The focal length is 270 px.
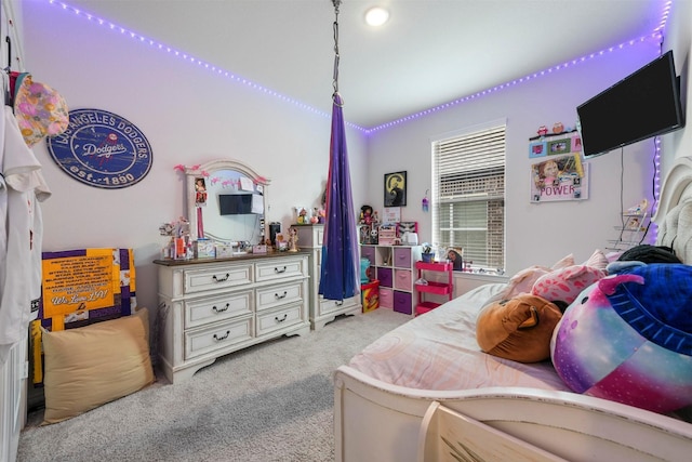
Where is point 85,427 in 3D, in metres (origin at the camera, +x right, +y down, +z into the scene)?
(-1.48, 1.12, 1.53)

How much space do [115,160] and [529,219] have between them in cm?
383

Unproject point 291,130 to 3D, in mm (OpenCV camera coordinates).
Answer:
(-662, -1219, 3270)

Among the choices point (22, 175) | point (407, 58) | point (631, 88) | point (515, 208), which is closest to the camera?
point (22, 175)

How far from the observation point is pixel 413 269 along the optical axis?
11.3 feet

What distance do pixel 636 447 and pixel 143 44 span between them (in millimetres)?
3436

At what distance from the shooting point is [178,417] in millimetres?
1621

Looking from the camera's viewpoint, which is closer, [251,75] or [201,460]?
[201,460]

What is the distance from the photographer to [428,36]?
217cm

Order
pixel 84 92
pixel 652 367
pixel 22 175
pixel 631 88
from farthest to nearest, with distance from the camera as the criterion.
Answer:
pixel 84 92 → pixel 631 88 → pixel 22 175 → pixel 652 367

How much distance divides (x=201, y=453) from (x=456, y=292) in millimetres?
2875

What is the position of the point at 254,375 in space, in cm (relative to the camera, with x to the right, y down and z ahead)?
(-70, 111, 206)

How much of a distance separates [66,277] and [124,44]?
1831 millimetres

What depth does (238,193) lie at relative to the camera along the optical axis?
9.18ft

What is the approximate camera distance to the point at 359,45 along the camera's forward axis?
7.49 feet

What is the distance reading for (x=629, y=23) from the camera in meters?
2.05

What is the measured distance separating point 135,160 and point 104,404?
174 centimetres

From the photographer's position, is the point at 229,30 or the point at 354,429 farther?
the point at 229,30

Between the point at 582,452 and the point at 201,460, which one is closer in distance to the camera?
the point at 582,452

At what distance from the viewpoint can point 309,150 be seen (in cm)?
346

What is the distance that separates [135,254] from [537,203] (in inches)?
149

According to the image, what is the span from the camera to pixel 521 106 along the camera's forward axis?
9.40ft

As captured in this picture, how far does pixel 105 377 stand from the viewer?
172 cm
